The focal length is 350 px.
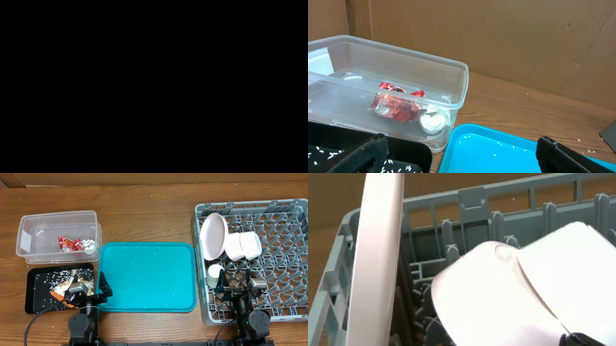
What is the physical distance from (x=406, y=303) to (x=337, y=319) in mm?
85

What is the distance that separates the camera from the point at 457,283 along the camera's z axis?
0.818ft

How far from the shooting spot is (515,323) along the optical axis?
0.726ft

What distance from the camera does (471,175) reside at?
1.974 feet

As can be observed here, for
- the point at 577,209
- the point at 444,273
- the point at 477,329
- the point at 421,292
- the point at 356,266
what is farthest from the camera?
the point at 577,209

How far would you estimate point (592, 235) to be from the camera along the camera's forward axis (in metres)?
0.253

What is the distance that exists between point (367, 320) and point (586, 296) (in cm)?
12.7

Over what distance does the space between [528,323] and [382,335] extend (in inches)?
3.34

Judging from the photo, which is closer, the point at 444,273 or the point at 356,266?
the point at 356,266

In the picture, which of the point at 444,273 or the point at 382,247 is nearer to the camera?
the point at 382,247

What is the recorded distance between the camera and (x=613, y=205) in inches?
17.19

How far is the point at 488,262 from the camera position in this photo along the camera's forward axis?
25.9 cm

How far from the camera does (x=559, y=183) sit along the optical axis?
1.371 ft

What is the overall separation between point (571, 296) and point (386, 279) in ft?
0.361

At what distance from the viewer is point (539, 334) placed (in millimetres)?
218

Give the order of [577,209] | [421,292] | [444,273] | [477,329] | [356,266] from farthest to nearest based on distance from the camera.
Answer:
[577,209], [421,292], [444,273], [477,329], [356,266]

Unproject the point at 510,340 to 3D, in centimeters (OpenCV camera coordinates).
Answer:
(2.7, 4.7, 21.9)

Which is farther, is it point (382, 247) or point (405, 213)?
point (405, 213)

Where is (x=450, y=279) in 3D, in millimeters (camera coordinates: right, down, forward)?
(-9, 14, 257)

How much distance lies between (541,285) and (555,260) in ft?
0.070

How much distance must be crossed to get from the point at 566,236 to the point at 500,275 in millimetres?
57

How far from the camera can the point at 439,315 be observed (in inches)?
9.22

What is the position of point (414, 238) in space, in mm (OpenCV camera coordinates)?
(-59, -25, 432)
